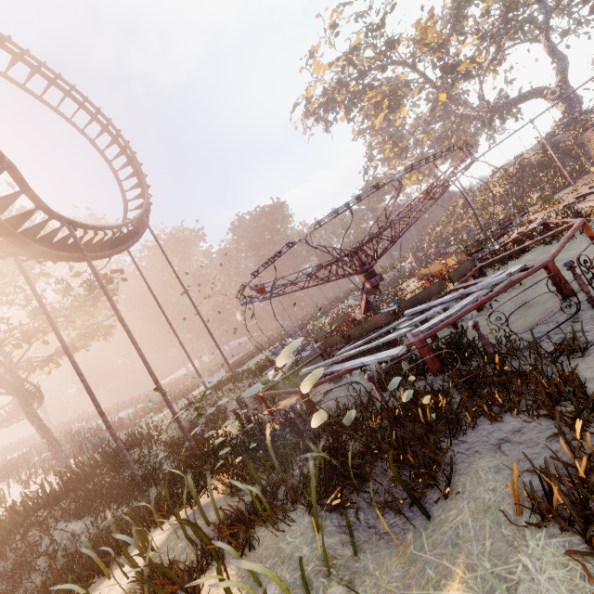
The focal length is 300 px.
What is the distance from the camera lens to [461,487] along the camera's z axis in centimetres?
340

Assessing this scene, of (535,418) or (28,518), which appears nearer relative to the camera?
(535,418)

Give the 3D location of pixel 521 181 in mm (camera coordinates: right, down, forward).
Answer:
(22039, -11362, 29203)

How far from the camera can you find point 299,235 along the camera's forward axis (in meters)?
65.8

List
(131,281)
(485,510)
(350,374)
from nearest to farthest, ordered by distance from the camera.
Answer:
(485,510) → (350,374) → (131,281)

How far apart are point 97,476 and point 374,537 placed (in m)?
11.7

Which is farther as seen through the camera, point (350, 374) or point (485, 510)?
point (350, 374)

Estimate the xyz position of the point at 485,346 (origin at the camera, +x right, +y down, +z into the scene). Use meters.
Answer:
(3.17, 0.83, 4.98)

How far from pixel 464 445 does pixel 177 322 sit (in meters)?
60.6

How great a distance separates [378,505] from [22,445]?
5711cm

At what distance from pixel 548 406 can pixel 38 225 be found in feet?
43.3

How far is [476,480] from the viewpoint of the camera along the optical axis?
3.35 meters

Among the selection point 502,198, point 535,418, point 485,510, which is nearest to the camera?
point 485,510

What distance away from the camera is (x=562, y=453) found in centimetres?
298

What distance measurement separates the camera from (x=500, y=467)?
3.28 m

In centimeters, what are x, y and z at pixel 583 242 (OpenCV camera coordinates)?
(847, -161, 878)

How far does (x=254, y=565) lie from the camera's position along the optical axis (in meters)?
2.88

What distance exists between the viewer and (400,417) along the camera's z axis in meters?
5.05

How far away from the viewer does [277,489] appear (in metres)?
5.16

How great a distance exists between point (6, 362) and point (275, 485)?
78.8ft

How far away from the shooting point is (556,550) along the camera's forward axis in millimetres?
2285

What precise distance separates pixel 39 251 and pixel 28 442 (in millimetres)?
48369

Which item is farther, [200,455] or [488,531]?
[200,455]
